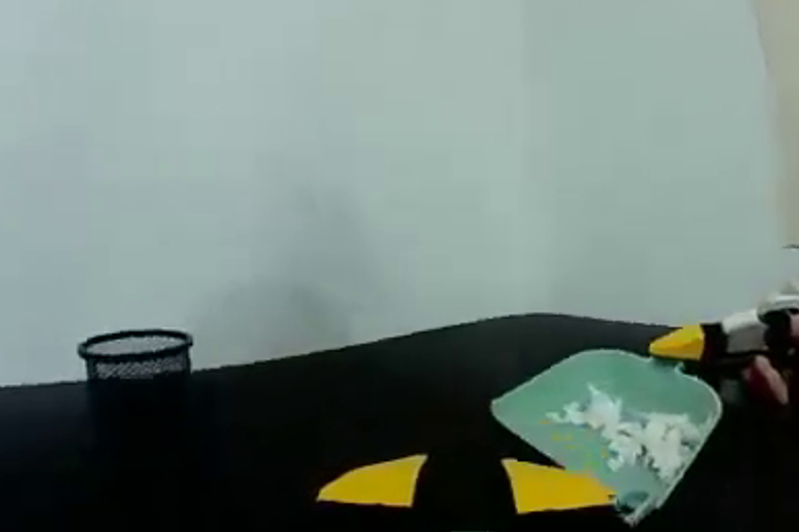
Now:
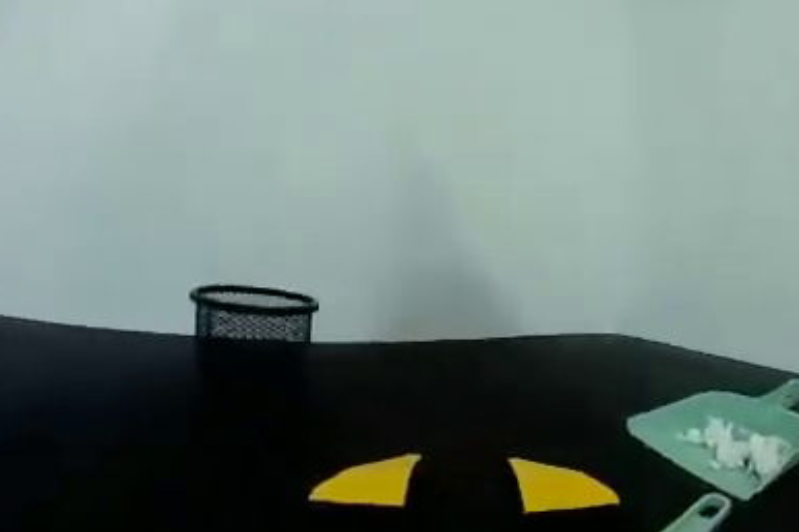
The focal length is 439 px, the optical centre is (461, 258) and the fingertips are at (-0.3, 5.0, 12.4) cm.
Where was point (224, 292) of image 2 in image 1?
[108, 341]
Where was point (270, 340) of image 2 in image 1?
[153, 378]
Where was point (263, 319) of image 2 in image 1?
[144, 363]
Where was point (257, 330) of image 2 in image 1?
[141, 372]
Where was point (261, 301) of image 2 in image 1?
[141, 345]
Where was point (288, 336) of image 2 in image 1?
[170, 371]
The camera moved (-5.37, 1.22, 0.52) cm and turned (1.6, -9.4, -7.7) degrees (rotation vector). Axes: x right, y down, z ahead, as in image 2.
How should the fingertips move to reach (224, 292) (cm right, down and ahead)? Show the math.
Same point in image 1: (108, 341)
Lens distortion: too large to triangulate
Depth ≈ 27.6 cm
Right of the camera ≈ -16.7 cm
Down from the camera ≈ 2.4 cm
Offset = (right, down, depth) - fingertips = (-16.7, 2.4, 27.6) - (-0.3, 5.0, 12.4) = (-16.4, -2.6, 15.2) cm
Between the fingers? no
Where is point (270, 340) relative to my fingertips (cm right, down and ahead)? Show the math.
Same point in image 1: (153, 378)
Lens distortion: too large to triangulate
Depth ≈ 23.7 cm
Right of the camera ≈ -11.2 cm
Down from the camera ≈ 4.8 cm
Offset = (right, down, depth) - fingertips = (-11.2, 4.8, 23.7) - (-0.3, 5.0, 12.4) = (-10.9, -0.2, 11.3) cm
Between the fingers? no
